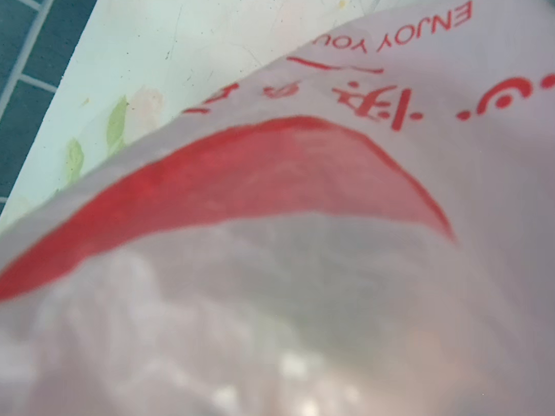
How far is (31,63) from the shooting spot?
371 millimetres

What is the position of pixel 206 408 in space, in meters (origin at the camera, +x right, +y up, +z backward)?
(-0.015, -0.042, -0.080)

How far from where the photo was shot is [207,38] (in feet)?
0.848

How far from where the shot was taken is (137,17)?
0.299 meters

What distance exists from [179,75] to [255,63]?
6.6 cm

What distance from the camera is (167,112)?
0.888ft

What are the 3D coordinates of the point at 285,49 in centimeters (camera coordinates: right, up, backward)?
(0.7, 9.5, -22.3)

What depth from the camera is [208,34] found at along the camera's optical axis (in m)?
0.258

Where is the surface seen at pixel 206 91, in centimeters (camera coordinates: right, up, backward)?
(-4.8, 7.6, -25.4)

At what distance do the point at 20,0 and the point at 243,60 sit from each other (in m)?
0.236

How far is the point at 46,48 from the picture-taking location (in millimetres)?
372

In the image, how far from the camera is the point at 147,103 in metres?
0.283

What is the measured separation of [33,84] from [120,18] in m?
0.133

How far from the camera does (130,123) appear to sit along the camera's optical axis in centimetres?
29.0

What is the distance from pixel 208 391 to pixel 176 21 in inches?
10.49

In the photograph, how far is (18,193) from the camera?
1.177 ft

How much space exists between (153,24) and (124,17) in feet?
0.120

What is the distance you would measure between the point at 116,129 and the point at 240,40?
126 millimetres
